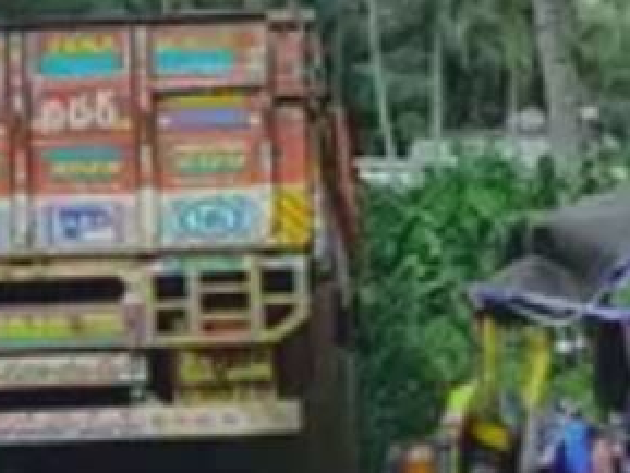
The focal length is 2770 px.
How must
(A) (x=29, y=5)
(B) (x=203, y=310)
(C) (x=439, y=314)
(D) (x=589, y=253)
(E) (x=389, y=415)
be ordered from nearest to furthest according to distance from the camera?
(D) (x=589, y=253)
(B) (x=203, y=310)
(E) (x=389, y=415)
(C) (x=439, y=314)
(A) (x=29, y=5)

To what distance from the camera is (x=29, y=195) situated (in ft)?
37.0

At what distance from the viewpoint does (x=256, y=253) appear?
36.5 feet

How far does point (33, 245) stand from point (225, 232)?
30.7 inches

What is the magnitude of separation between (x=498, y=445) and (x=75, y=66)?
4.01m

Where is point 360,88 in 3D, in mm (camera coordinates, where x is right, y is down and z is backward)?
(1199, -3881, -72430)

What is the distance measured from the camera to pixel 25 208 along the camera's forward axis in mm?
11277

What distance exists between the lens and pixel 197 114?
445 inches

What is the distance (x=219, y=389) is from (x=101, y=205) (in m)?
0.88

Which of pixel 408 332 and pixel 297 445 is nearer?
pixel 297 445

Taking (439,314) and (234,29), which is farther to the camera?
(439,314)

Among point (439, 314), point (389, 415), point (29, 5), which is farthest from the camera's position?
point (29, 5)

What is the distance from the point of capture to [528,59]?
69482 mm

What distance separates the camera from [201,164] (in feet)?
36.9

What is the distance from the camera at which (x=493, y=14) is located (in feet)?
229

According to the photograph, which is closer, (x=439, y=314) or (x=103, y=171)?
(x=103, y=171)

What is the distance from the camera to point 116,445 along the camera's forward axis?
11870mm

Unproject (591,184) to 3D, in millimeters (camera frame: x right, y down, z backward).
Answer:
(2643, -500, -26350)

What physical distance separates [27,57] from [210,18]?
77cm

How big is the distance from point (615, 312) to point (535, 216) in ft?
4.08

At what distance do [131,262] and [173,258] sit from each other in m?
0.17

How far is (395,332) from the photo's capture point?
17978mm

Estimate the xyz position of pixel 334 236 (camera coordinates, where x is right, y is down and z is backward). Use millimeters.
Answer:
(87, 0, -12285)
